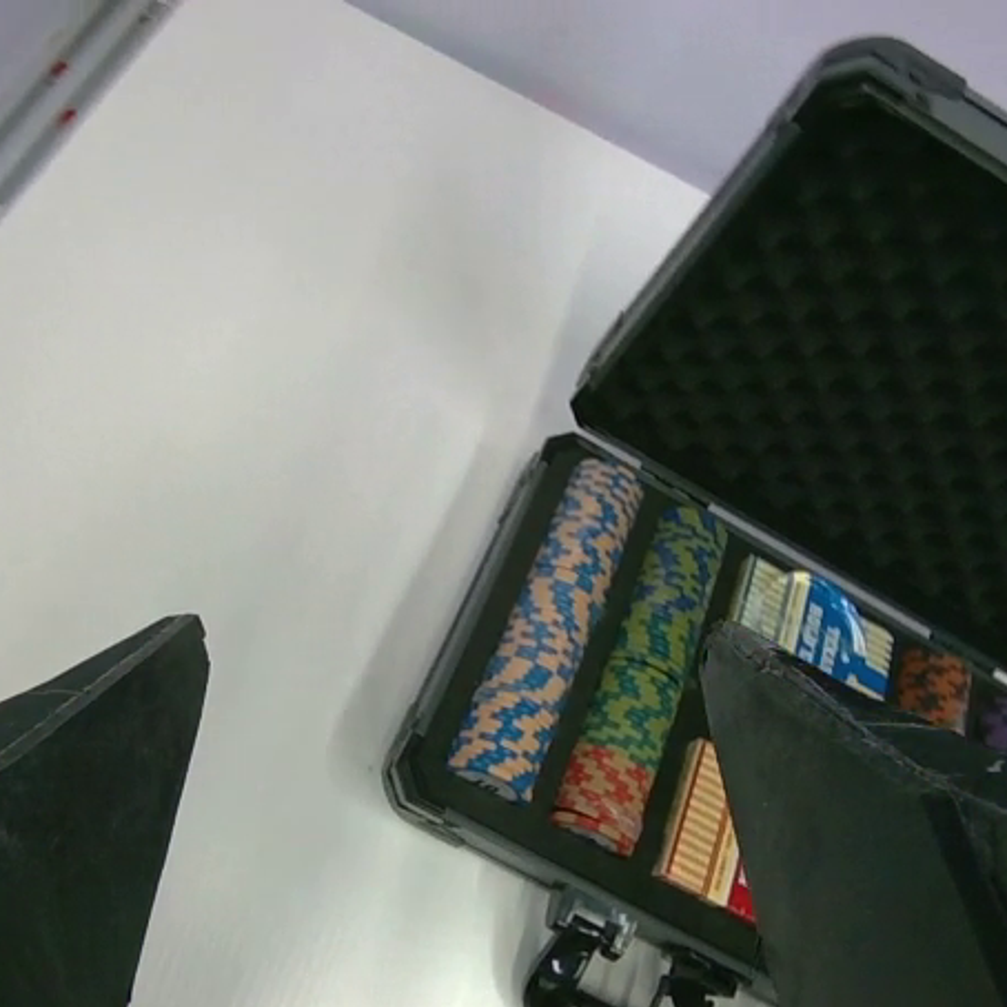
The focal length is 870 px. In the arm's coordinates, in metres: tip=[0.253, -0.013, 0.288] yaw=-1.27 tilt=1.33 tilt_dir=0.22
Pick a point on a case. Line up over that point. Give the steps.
Case: pixel (879, 364)
Where the gripper would land: (262, 827)
Offset right in the image: about 0.237 m
Offset up in the image: about 0.190 m
Image right, in the arm's axes = (cos(yaw), sin(yaw)) = (cos(-1.27), sin(-1.27)) = (0.296, -0.955)
Image up, in the arm's axes = (-sin(yaw), cos(yaw)) = (0.955, 0.296)
Move = offset right * image right + offset up * image up = 0.237 * (0.296, -0.955) + 0.190 * (0.955, 0.296) = (0.252, -0.170) m
Goal = tip + move = (0.253, -0.013) + (0.252, -0.170) = (0.505, -0.183) m
Length of the move = sqrt(0.252^2 + (-0.170)^2) = 0.304 m
Lined up already (within 0.02 m)? 0.304 >= 0.02, so no
